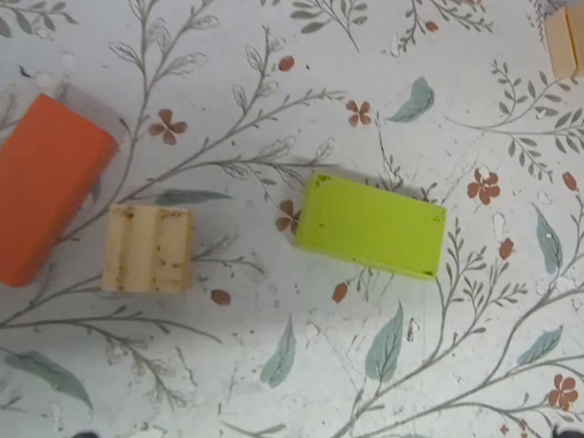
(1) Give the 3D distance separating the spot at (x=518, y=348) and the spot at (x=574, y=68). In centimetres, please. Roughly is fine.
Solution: around 13 cm
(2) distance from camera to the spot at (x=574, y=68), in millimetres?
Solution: around 215 mm
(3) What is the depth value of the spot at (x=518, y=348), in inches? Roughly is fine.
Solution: around 8 in
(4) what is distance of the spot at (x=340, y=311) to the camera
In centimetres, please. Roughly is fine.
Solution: around 20 cm
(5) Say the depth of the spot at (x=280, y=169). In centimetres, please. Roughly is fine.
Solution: around 21 cm
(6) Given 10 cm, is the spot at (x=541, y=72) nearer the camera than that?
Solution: no
